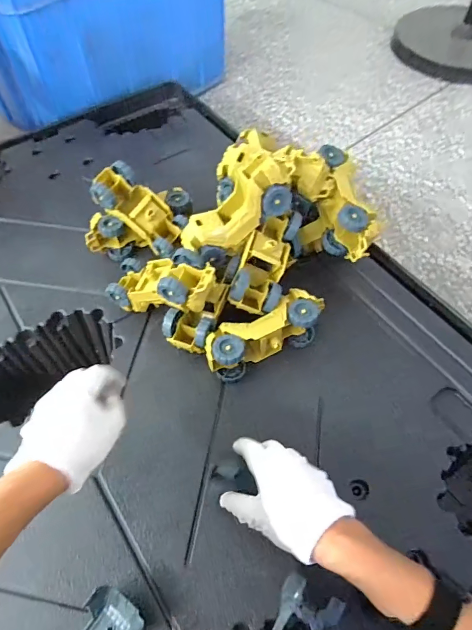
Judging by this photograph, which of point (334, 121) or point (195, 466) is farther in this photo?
point (334, 121)

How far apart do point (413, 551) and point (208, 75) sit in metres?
1.20

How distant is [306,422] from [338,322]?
0.16 meters

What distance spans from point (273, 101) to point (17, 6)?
63.3cm

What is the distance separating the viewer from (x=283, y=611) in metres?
0.34

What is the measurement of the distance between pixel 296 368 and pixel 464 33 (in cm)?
120.0

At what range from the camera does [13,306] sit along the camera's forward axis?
57.2cm

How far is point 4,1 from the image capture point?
0.73 metres

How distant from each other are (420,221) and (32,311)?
2.575 feet

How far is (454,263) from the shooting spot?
0.80 meters

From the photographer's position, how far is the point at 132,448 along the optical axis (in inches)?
17.69

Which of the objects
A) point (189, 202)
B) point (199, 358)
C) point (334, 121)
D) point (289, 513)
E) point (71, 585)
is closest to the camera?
point (289, 513)

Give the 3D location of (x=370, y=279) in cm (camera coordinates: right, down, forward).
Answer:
(21.1, -5.0, 61.2)

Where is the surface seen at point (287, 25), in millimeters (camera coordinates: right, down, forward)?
(163, -912, 1347)

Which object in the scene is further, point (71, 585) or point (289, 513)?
point (71, 585)

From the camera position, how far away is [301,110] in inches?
43.18

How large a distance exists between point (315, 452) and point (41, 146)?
777 mm

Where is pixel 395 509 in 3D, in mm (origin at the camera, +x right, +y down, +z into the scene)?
(184, 225, 415)

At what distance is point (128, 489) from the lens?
1.383 feet

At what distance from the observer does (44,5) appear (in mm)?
756

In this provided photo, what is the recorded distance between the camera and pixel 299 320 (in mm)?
494

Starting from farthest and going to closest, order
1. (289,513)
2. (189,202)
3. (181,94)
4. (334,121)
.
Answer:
1. (334,121)
2. (181,94)
3. (189,202)
4. (289,513)

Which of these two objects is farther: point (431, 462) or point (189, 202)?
point (189, 202)
